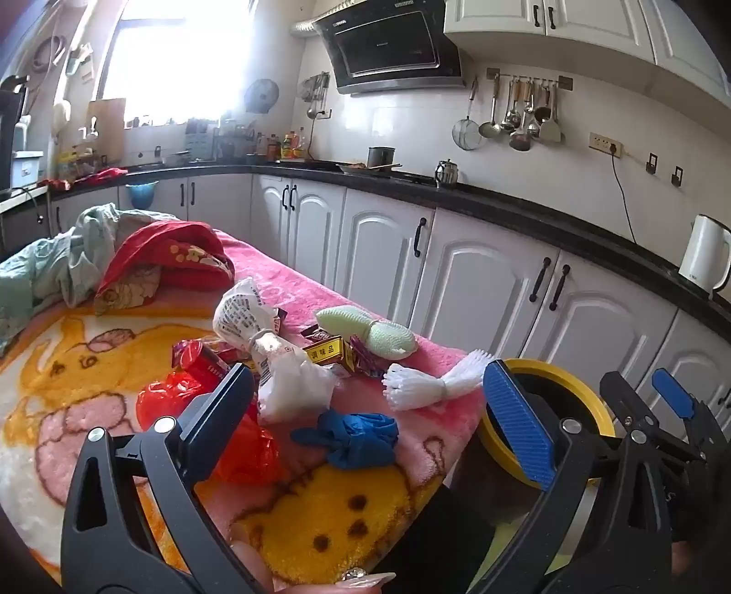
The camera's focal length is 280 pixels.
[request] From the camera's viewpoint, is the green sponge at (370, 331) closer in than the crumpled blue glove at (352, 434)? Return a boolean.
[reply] False
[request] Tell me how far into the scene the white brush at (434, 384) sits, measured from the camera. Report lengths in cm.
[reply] 27.9 centimetres.
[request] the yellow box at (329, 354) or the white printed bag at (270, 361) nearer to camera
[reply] The white printed bag.
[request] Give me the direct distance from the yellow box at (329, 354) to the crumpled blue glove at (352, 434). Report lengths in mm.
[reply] 87 millimetres.
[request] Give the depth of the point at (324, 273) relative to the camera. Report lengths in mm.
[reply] 1269 millimetres.
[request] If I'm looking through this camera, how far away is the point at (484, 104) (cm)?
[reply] 106.0 centimetres.
